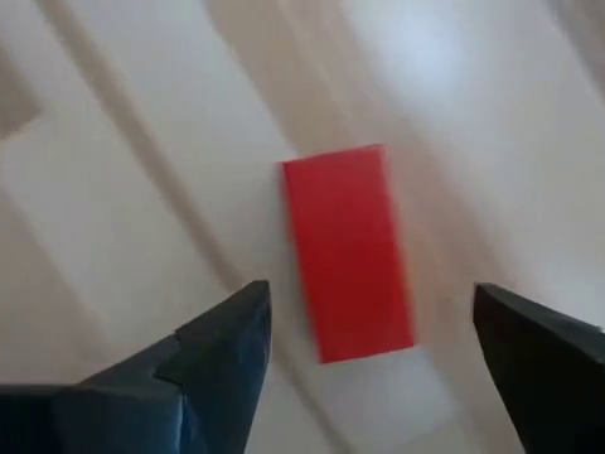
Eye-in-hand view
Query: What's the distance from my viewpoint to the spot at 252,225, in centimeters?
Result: 13.4
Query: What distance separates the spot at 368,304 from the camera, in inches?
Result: 4.6
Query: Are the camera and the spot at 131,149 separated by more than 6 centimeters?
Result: yes
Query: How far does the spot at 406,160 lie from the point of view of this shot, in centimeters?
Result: 12.5
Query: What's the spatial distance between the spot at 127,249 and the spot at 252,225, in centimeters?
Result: 4.3
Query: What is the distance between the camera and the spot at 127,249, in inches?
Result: 5.5
